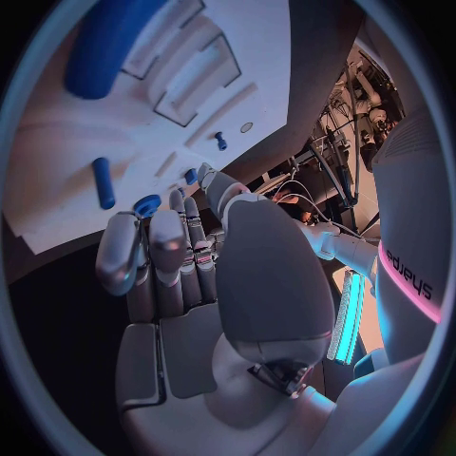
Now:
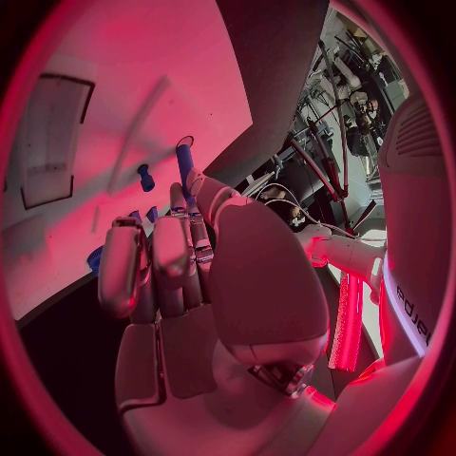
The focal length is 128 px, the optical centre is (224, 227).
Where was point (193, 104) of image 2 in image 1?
[260, 103]
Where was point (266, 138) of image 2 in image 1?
[291, 138]
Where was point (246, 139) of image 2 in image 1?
[277, 135]
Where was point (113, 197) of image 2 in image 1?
[188, 149]
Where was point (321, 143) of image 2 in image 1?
[337, 153]
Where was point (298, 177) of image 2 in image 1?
[313, 182]
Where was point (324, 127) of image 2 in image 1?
[341, 138]
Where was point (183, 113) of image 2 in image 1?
[254, 107]
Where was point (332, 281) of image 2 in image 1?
[335, 291]
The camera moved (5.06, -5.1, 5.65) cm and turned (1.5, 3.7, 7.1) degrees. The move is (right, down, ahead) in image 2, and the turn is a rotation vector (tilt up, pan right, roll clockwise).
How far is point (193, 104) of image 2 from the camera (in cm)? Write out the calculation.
Same point in image 1: (260, 103)
Lens distortion: too large to triangulate
Depth ≈ 9.1 cm
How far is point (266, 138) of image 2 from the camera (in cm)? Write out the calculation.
Same point in image 1: (291, 138)
Lens distortion: too large to triangulate
Depth ≈ 29.9 cm
